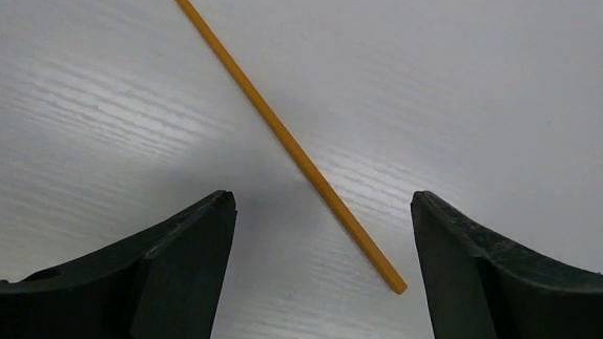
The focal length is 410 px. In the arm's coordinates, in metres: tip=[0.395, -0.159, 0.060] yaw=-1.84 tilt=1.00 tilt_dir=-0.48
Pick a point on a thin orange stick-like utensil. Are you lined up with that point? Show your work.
Thin orange stick-like utensil: pixel (277, 128)
Going straight down, the gripper lands at: (293, 196)
Offset right in the image ≈ -0.008 m
Offset up in the image ≈ 0.031 m
Image right, in the arm's axes = (cos(yaw), sin(yaw)) = (cos(-1.84), sin(-1.84)) = (-0.266, -0.964)
Image up, in the arm's axes = (-sin(yaw), cos(yaw)) = (0.964, -0.266)
Move = offset right * image right + offset up * image up = -0.008 * (-0.266, -0.964) + 0.031 * (0.964, -0.266) = (0.032, -0.001) m
Target = tip + move = (0.395, -0.159) + (0.032, -0.001) = (0.427, -0.160) m
Length of the move = sqrt(0.032^2 + (-0.001)^2) = 0.032 m
Lined up (within 0.02 m)? 0.032 >= 0.02, so no
